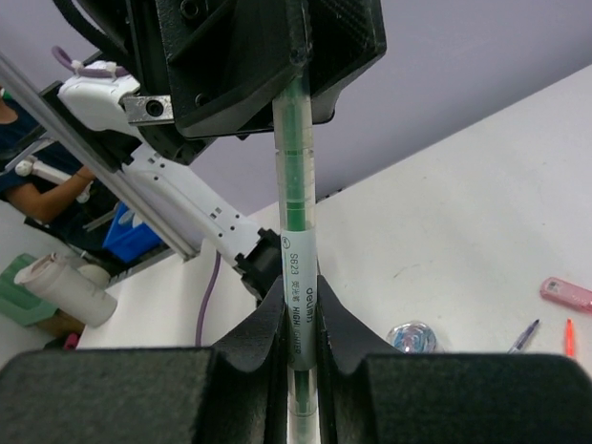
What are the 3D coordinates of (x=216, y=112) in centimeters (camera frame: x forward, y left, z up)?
(10.3, 2.2, 3.0)

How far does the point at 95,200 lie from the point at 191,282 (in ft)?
2.89

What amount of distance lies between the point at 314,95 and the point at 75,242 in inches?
67.57

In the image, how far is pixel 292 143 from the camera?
9.1 cm

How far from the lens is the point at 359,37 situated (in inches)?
2.65

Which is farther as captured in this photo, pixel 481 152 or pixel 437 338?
pixel 481 152

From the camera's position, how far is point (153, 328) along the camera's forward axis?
750mm

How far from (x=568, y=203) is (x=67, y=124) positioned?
0.63m

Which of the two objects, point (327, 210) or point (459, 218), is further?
point (327, 210)

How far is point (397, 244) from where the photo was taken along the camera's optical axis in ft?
1.94

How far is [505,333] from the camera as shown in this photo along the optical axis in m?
0.42

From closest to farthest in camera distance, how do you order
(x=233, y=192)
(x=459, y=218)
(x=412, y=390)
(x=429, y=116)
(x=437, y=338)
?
(x=412, y=390), (x=437, y=338), (x=459, y=218), (x=429, y=116), (x=233, y=192)

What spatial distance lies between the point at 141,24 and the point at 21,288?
8.101ft

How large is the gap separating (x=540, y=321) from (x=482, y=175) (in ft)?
0.89

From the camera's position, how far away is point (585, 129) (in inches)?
22.08

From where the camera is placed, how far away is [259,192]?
81.8 centimetres

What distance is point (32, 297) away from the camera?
2.10 m

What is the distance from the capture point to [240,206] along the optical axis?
2.749ft

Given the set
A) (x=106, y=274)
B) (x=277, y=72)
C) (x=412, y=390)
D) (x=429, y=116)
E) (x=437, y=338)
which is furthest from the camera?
(x=106, y=274)

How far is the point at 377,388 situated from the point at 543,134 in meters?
0.71

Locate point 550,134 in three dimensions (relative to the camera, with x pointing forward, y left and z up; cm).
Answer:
(58.9, -40.9, 14.1)

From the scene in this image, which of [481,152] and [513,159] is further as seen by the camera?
[481,152]

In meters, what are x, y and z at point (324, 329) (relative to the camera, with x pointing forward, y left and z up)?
(0.092, -0.007, -0.027)
